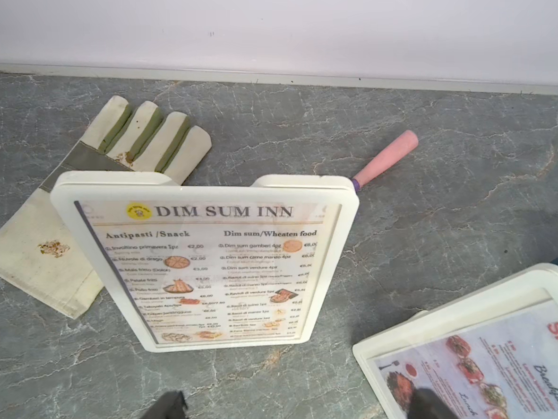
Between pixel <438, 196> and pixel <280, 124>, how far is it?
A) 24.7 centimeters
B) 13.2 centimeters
A
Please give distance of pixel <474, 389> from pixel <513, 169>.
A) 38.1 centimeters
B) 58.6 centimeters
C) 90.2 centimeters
A
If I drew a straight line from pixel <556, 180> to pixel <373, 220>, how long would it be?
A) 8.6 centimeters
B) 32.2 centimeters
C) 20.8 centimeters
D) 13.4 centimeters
B
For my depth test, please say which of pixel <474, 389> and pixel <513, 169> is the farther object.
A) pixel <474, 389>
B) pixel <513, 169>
B
